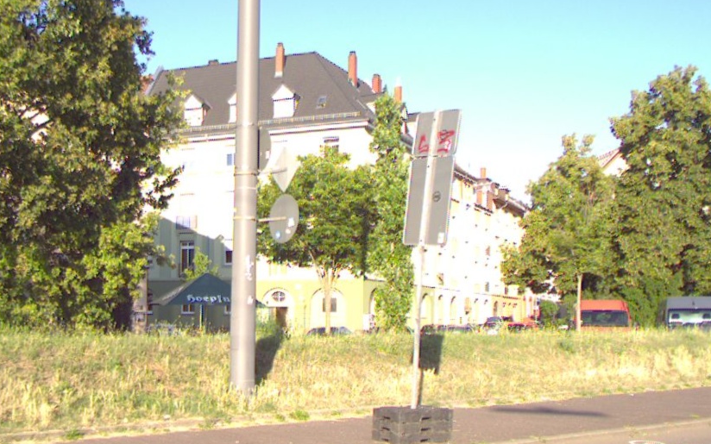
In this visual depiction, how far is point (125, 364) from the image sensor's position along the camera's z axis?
10677mm

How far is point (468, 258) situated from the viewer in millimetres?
78415

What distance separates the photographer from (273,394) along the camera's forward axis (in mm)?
11076

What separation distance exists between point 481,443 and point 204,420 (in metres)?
2.98

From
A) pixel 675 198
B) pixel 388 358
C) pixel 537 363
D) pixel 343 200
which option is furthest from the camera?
pixel 675 198

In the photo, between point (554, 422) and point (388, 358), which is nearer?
point (554, 422)

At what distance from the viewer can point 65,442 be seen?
782 centimetres

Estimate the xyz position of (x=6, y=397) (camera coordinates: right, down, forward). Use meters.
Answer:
(-3.77, 1.82, 8.71)

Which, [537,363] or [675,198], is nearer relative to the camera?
[537,363]

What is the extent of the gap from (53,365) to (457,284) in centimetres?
6642

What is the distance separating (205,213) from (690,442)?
167ft

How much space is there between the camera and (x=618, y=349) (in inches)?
772

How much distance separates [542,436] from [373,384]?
3.16 metres

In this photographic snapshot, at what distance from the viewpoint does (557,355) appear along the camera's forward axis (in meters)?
17.5

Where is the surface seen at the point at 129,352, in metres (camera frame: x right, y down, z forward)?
(-2.94, 1.62, 10.86)

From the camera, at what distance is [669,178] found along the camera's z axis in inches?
2075

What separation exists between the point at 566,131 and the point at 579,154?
100 inches

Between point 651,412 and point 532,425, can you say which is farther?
point 651,412

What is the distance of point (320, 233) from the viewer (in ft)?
108

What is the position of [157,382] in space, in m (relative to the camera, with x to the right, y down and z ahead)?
(-2.49, 1.95, 10.53)

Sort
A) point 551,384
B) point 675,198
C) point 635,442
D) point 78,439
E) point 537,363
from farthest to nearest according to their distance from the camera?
point 675,198 > point 537,363 > point 551,384 > point 635,442 > point 78,439

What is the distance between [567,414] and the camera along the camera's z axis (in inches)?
480

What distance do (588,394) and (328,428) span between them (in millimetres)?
6777
